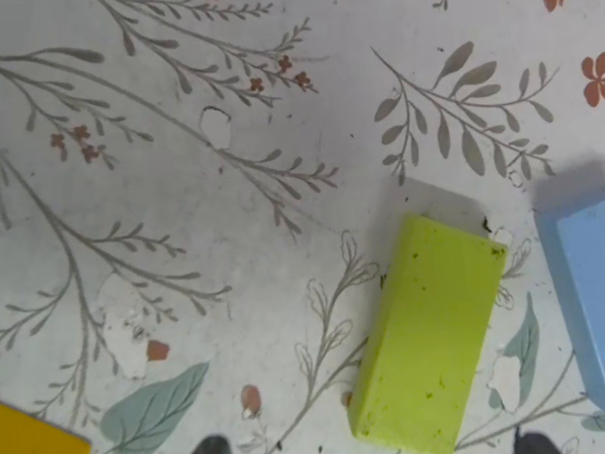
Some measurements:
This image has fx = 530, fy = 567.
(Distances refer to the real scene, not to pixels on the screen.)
If I drew a straight line from the point at (446, 103) to the point at (558, 351), how long would it be?
Straight line: 0.085 m.
How far is the point at (356, 185) from where the picture was taken?
Around 0.161 m.
How far away from the viewer does the point at (446, 103) sit?
0.160 m, roughly.
What's the range from the camera to the point at (558, 351)?
0.168 m or so.
Check: the point at (436, 82) nearer than 0.28 m to camera? Write 1 for yes and 0 for no.
1
